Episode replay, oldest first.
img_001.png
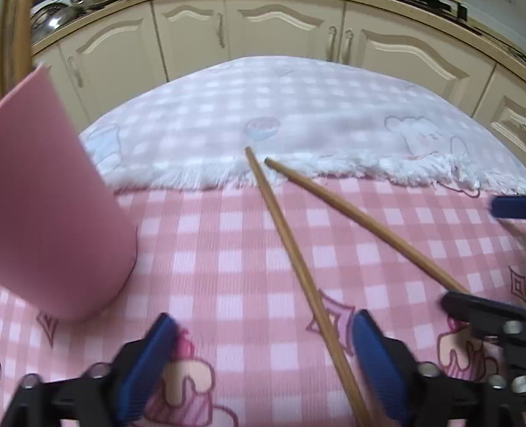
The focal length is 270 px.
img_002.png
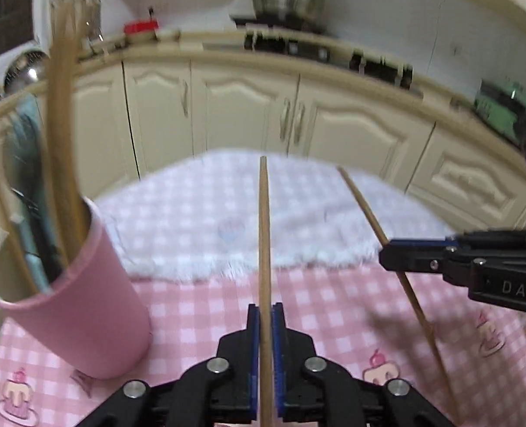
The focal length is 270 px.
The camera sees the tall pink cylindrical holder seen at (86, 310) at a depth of 10.2 centimeters.
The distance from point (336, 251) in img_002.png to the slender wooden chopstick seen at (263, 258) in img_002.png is 13.3 centimeters.
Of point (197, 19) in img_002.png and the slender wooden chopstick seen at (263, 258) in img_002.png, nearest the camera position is the slender wooden chopstick seen at (263, 258) in img_002.png.
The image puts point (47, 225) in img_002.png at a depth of 11.4 centimeters.
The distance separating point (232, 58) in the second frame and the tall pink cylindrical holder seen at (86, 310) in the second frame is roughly 84.9 centimeters.
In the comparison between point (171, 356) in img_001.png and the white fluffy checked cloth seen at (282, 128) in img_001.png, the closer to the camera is point (171, 356) in img_001.png.
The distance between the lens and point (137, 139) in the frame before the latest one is 19.7 centimeters.
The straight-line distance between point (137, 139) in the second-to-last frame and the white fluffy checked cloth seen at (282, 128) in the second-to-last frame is 11.7 centimeters.
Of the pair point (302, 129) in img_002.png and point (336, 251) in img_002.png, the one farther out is point (302, 129) in img_002.png.
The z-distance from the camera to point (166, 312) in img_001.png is 11.7 centimeters.
